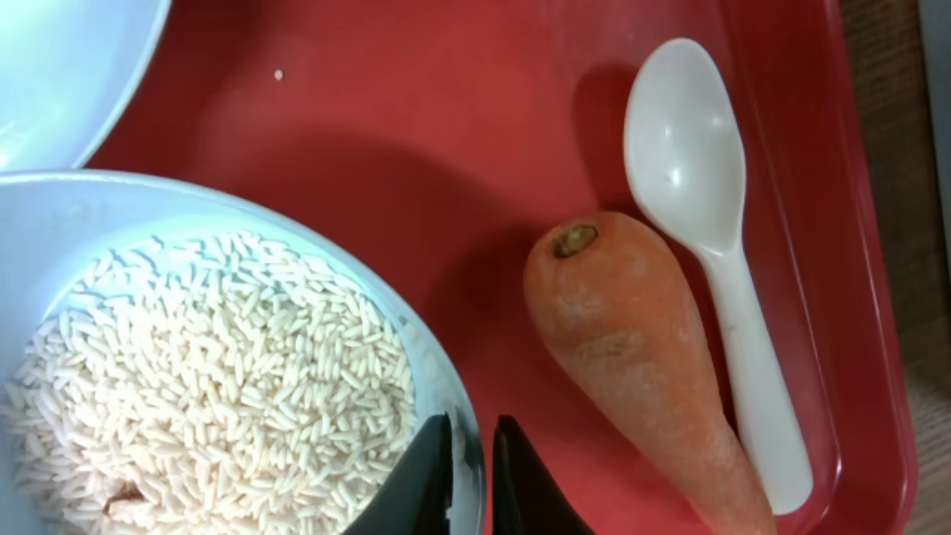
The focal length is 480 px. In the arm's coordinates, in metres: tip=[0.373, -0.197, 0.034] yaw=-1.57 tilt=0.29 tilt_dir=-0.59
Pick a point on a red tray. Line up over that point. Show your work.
Red tray: at (427, 143)
Where the gripper would land: (471, 439)
Gap right in the image ≈ -0.005 m
Gap up in the image ≈ 0.058 m
Image right, in the arm's axes = (cos(yaw), sin(yaw)) = (cos(-1.57), sin(-1.57)) = (0.001, -1.000)
Image up, in the arm's axes = (-sin(yaw), cos(yaw)) = (1.000, 0.001)
Move = gap right * image right + gap up * image up = -0.005 * (0.001, -1.000) + 0.058 * (1.000, 0.001) = (0.058, 0.005) m
Goal = tip + move = (0.373, -0.197) + (0.058, 0.005) = (0.431, -0.192) m
Distance to move = sqrt(0.058^2 + 0.005^2) = 0.058 m
Lined up before moving (within 0.02 m)? 0.058 >= 0.02, so no
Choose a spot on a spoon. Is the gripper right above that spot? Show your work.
Spoon: at (685, 162)
Where the gripper would land: (471, 439)
Gap right in the image ≈ 0.058 m
Gap up in the image ≈ 0.054 m
Image right, in the arm's axes = (cos(yaw), sin(yaw)) = (cos(-1.57), sin(-1.57)) = (0.001, -1.000)
Image up, in the arm's axes = (-sin(yaw), cos(yaw)) = (1.000, 0.001)
Move = gap right * image right + gap up * image up = 0.058 * (0.001, -1.000) + 0.054 * (1.000, 0.001) = (0.054, -0.058) m
Goal = tip + move = (0.373, -0.197) + (0.054, -0.058) = (0.427, -0.255) m
Distance to move = sqrt(0.054^2 + (-0.058)^2) = 0.079 m
Lined up (within 0.02 m)? 0.079 >= 0.02, so no
